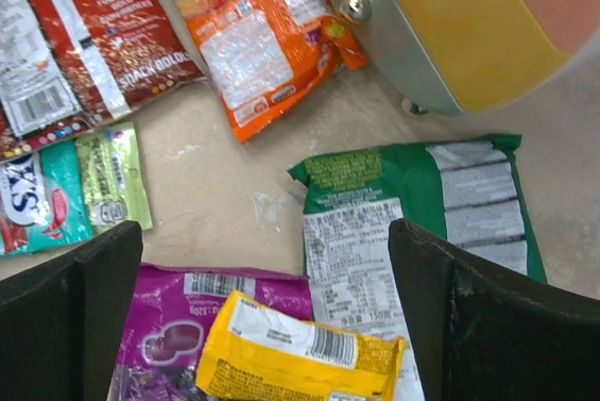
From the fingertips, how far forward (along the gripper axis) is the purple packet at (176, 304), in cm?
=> roughly 2.6cm
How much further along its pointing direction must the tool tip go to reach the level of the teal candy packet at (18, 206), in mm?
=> roughly 100mm
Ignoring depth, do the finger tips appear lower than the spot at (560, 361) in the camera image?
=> no
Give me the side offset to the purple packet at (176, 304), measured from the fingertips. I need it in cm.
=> left: 5.7cm
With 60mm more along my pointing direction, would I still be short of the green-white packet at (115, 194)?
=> yes
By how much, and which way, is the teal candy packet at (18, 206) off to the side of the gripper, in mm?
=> left: 186mm
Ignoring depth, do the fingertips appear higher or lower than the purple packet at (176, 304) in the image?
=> higher
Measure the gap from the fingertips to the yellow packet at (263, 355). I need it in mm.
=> roughly 134mm
